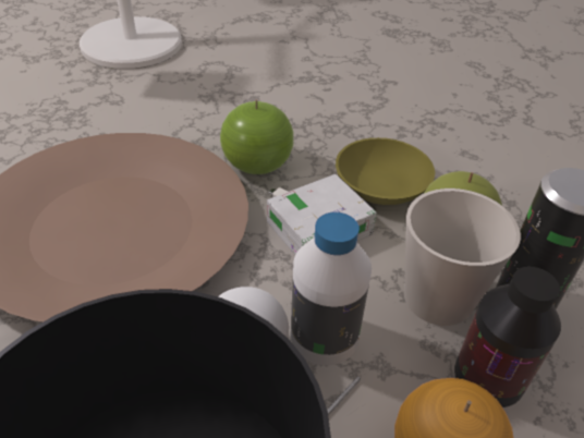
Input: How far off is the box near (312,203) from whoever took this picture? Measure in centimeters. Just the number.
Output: 55.2
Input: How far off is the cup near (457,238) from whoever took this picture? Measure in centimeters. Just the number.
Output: 50.0
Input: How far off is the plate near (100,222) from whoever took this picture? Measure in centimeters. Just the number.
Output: 56.1
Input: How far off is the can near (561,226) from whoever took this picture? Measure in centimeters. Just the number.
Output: 41.2
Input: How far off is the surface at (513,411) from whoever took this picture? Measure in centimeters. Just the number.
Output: 42.7
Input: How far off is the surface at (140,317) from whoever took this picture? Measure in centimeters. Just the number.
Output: 36.9
